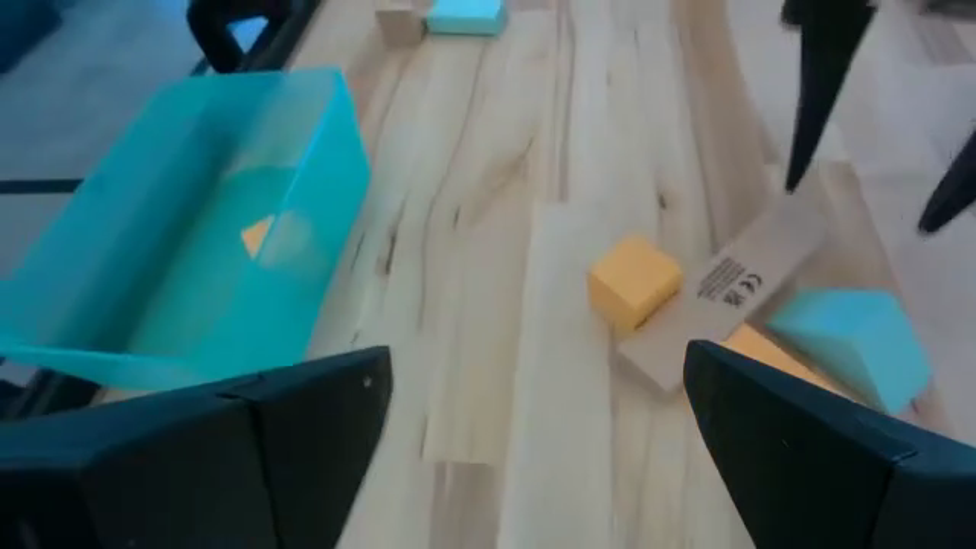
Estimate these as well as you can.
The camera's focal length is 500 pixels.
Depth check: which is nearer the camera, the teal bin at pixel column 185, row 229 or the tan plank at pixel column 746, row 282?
tan plank
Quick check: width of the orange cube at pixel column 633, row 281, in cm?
4.1
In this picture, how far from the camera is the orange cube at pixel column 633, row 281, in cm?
22.0
